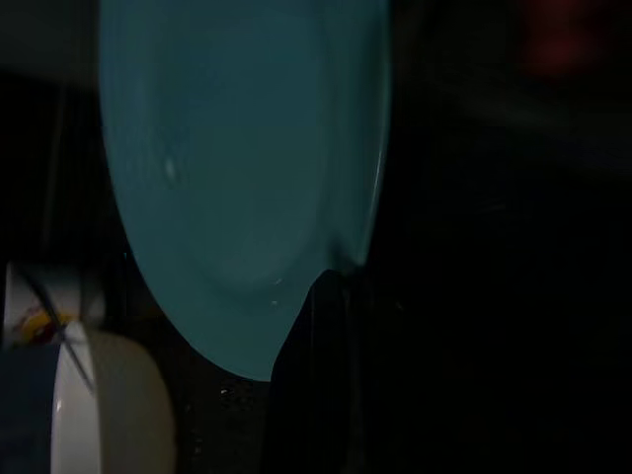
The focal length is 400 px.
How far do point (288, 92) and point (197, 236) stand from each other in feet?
0.283

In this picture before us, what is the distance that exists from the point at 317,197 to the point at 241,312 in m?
0.062

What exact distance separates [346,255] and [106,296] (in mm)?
333

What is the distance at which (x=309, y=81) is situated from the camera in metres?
0.117

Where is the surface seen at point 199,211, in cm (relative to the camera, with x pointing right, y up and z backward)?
(-5.2, 1.0, -17.6)

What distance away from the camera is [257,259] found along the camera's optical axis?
0.149 metres

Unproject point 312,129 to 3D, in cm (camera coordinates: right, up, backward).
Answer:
(-0.2, 3.1, -11.9)

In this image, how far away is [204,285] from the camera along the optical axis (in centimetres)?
17.8

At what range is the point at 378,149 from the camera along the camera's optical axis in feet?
0.269

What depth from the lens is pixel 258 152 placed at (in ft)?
0.446

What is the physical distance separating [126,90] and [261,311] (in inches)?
5.26

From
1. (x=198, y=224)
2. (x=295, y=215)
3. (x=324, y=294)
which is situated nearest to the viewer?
(x=324, y=294)

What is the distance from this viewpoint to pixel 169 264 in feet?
0.636

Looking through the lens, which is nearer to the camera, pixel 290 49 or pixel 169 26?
pixel 290 49

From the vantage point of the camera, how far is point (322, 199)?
0.120 meters

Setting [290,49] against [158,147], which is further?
[158,147]

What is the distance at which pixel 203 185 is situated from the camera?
16.9 centimetres

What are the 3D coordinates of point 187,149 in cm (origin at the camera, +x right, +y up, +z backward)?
(-5.8, 3.8, -17.7)

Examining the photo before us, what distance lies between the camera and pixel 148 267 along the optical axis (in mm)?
200

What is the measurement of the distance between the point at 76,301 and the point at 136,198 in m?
0.218

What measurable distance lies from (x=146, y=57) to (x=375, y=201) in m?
0.154

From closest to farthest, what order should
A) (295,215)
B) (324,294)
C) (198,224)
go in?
(324,294) → (295,215) → (198,224)

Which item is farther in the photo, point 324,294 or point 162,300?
point 162,300
